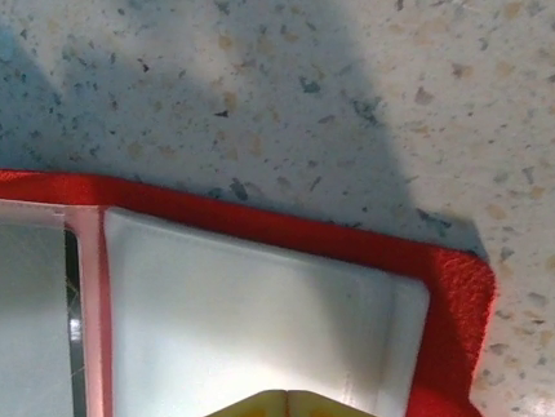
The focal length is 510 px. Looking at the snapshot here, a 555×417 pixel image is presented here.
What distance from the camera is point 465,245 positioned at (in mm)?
92

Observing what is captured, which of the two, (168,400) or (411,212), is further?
(168,400)

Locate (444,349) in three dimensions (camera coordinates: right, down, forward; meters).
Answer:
(0.032, 0.027, 0.094)

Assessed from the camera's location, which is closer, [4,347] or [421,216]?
[421,216]

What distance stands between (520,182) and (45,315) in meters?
0.111

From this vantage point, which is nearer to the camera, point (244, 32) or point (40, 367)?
point (244, 32)

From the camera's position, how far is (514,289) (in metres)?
0.090

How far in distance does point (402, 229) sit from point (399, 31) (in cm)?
3.5

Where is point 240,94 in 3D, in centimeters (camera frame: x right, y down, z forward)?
(-0.7, -2.3, 10.3)

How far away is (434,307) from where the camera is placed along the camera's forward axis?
9.3 centimetres

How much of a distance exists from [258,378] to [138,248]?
0.039 m

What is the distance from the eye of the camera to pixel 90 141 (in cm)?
12.2

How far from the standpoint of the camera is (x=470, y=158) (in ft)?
0.289

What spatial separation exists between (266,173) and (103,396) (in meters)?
0.075

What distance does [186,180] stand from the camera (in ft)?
0.372

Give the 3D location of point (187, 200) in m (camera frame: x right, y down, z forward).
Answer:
(-0.020, -0.002, 0.111)

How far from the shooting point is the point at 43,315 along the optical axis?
0.125 metres

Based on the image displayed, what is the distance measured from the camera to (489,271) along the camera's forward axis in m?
0.090

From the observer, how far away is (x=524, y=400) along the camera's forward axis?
94mm

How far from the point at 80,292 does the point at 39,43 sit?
2.38 inches

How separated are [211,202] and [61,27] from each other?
5.5 centimetres
